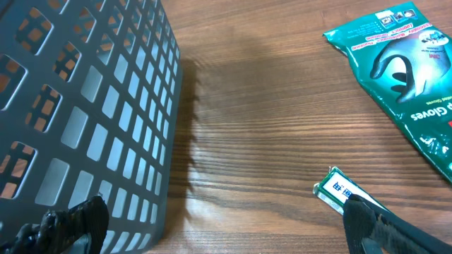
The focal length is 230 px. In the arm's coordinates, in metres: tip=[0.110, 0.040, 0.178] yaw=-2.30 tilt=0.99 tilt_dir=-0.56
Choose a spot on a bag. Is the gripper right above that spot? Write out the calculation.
Bag: pixel (396, 48)
Spot straight below the gripper: (267, 238)
Error right in the image ≈ 0.202 m
Error up in the image ≈ 0.238 m
Image right, in the arm's axes = (cos(yaw), sin(yaw)) = (cos(-2.30), sin(-2.30)) = (-0.666, -0.746)
Image up, in the arm's axes = (-sin(yaw), cos(yaw)) = (0.746, -0.666)
Move = error right · image right + error up · image up = 0.202 · (-0.666, -0.746) + 0.238 · (0.746, -0.666) = (0.043, -0.309) m
Target = tip + move = (0.110, 0.040) + (0.043, -0.309) = (0.153, -0.269) m
Length of the move = √(0.043² + (-0.309)²) = 0.312 m
Lined up (within 0.02 m)? 0.312 ≥ 0.02, so no
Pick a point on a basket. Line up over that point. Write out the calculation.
Basket: pixel (85, 113)
Spot straight below the gripper: (267, 238)
Error right in the image ≈ -0.103 m
Error up in the image ≈ 0.069 m
Image right, in the arm's axes = (cos(yaw), sin(yaw)) = (cos(-2.30), sin(-2.30)) = (-0.666, -0.746)
Image up, in the arm's axes = (-sin(yaw), cos(yaw)) = (0.746, -0.666)
Move = error right · image right + error up · image up = -0.103 · (-0.666, -0.746) + 0.069 · (0.746, -0.666) = (0.120, 0.031) m
Target = tip + move = (0.110, 0.040) + (0.120, 0.031) = (0.230, 0.071) m
Length of the move = √(0.120² + 0.031²) = 0.124 m
Lined up before moving (within 0.02 m)? 0.124 ≥ 0.02, so no
